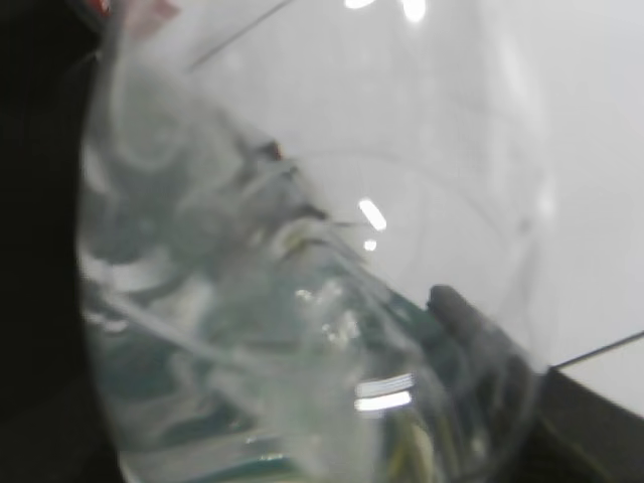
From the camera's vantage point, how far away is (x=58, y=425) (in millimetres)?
68

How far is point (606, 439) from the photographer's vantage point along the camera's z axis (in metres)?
0.062

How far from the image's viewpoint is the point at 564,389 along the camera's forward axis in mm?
76

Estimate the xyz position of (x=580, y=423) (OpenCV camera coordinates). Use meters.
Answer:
(0.034, 0.027, 0.066)

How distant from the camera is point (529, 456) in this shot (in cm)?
6.6

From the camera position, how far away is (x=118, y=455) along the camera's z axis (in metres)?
0.065

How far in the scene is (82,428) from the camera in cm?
6.5

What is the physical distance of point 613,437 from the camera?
6.2 cm

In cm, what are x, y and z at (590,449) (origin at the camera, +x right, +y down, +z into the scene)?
(3.2, 2.7, 5.9)

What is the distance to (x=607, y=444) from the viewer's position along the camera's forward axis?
6.0 centimetres

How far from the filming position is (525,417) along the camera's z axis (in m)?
0.072

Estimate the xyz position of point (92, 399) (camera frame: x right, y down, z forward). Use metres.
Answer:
(-0.035, 0.026, 0.074)
